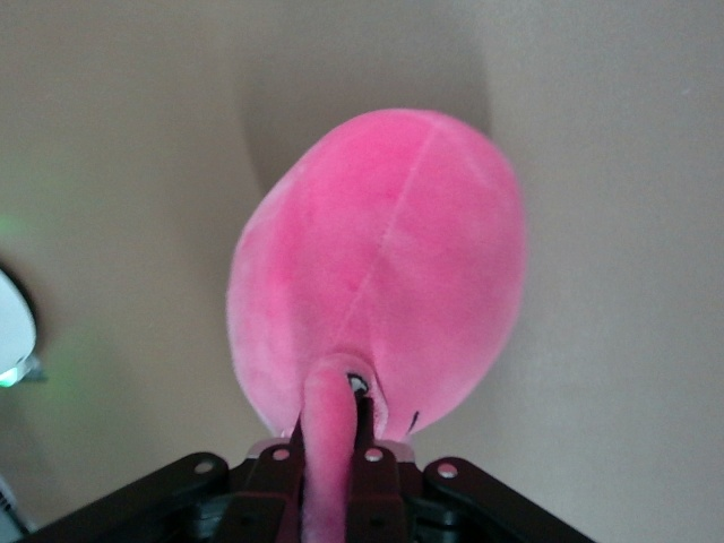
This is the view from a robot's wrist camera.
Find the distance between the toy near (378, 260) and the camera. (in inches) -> 7.1
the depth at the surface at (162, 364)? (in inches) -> 16.1
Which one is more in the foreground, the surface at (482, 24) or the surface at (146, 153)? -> surface at (482, 24)
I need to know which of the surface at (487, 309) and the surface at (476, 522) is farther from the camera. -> surface at (487, 309)
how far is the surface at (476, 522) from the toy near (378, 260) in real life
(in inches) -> 4.2
